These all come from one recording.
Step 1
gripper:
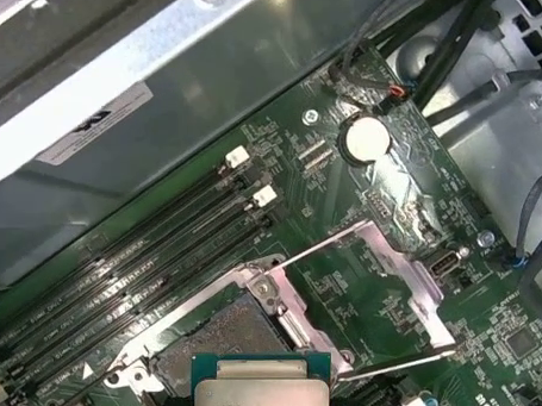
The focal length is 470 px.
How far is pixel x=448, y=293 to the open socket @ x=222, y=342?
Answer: It comes to 111 millimeters.
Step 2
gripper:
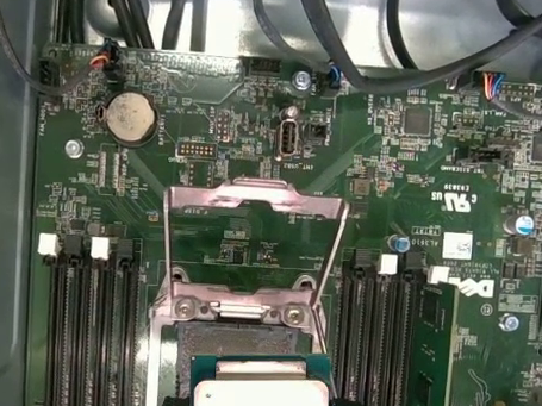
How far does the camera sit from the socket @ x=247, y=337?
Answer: About 200 millimeters from the camera.
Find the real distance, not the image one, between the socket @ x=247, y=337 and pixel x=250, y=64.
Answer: approx 118 millimeters
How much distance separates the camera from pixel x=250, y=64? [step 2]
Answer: Approximately 207 millimeters.
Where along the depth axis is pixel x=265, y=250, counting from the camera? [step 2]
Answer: Around 206 millimeters.
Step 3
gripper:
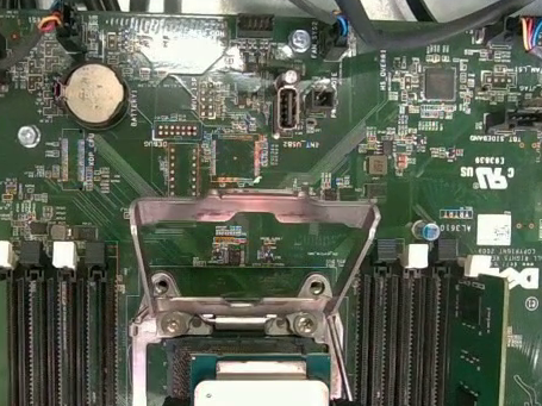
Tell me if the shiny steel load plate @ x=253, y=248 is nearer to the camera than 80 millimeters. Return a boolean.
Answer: False
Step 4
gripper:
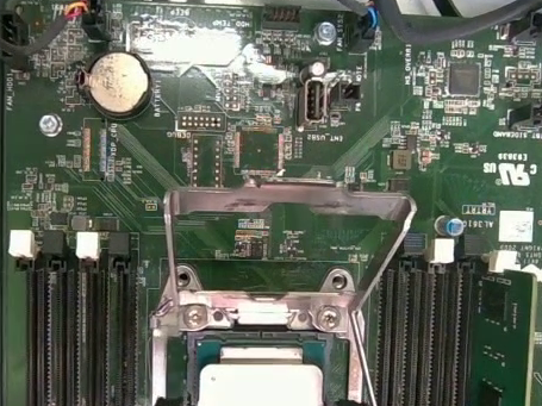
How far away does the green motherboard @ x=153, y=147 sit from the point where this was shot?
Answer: Roughly 165 millimeters from the viewpoint.
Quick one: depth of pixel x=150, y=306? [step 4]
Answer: Looks like 163 millimeters.
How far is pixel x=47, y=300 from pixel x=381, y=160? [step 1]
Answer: approx 172 millimeters
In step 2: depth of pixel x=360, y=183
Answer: Approximately 211 millimeters.
